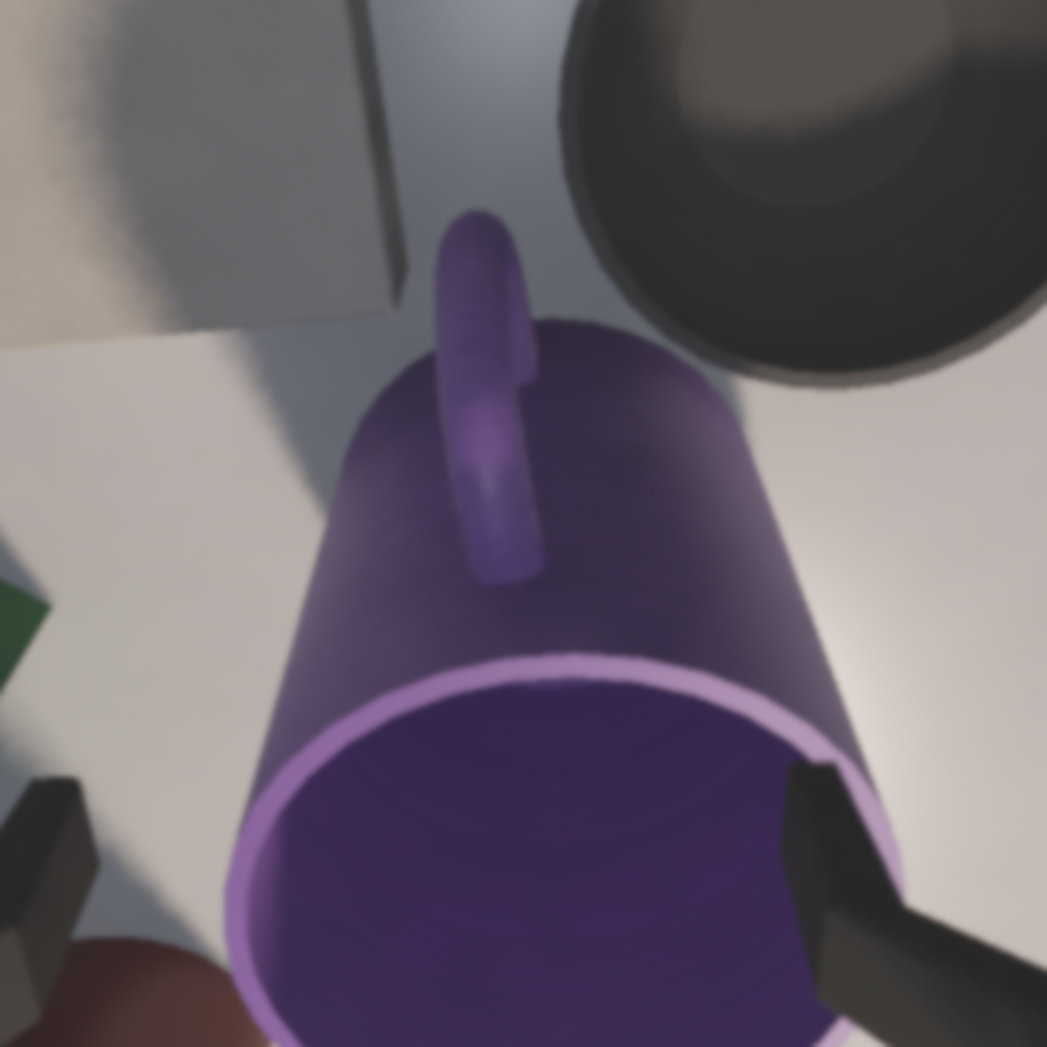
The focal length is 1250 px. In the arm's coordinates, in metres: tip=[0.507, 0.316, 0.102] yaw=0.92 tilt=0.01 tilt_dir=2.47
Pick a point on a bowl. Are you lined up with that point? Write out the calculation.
Bowl: pixel (864, 88)
Where the gripper would land: (449, 685)
Gap right in the picture: about 0.071 m
Gap up in the picture: about 0.048 m
Picture right, in the arm's axes = (cos(yaw), sin(yaw)) = (cos(0.92), sin(0.92)) = (0.606, 0.796)
Picture up, in the arm's axes = (-sin(yaw), cos(yaw)) = (-0.796, 0.606)
Move = gap right * picture right + gap up * picture up = 0.071 * (0.606, 0.796) + 0.048 * (-0.796, 0.606) = (0.005, 0.086) m
New position = tip + move = (0.507, 0.316) + (0.005, 0.086) = (0.512, 0.402) m
Length of the move = sqrt(0.005^2 + 0.086^2) = 0.086 m
Lined up (within 0.02 m)? 0.086 >= 0.02, so no
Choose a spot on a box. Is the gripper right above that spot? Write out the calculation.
Box: pixel (139, 65)
Where the gripper would land: (449, 685)
Gap right in the picture: about -0.050 m
Gap up in the picture: about 0.057 m
Picture right, in the arm's axes = (cos(yaw), sin(yaw)) = (cos(0.92), sin(0.92)) = (0.606, 0.796)
Picture up, in the arm's axes = (-sin(yaw), cos(yaw)) = (-0.796, 0.606)
Move = gap right * picture right + gap up * picture up = -0.050 * (0.606, 0.796) + 0.057 * (-0.796, 0.606) = (-0.076, -0.005) m
New position = tip + move = (0.507, 0.316) + (-0.076, -0.005) = (0.431, 0.311) m
Length of the move = sqrt((-0.076)^2 + (-0.005)^2) = 0.076 m
Lined up (within 0.02 m)? 0.076 >= 0.02, so no
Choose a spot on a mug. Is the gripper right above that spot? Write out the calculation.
Mug: pixel (541, 807)
Where the gripper would land: (449, 685)
Gap right in the picture: about 0.010 m
Gap up in the picture: about -0.081 m
Picture right, in the arm's axes = (cos(yaw), sin(yaw)) = (cos(0.92), sin(0.92)) = (0.606, 0.796)
Picture up, in the arm's axes = (-sin(yaw), cos(yaw)) = (-0.796, 0.606)
Move = gap right * picture right + gap up * picture up = 0.010 * (0.606, 0.796) + (-0.081) * (-0.796, 0.606) = (0.071, -0.041) m
New position = tip + move = (0.507, 0.316) + (0.071, -0.041) = (0.578, 0.275) m
Length of the move = sqrt(0.071^2 + (-0.041)^2) = 0.082 m
Lined up (within 0.02 m)? 0.082 >= 0.02, so no
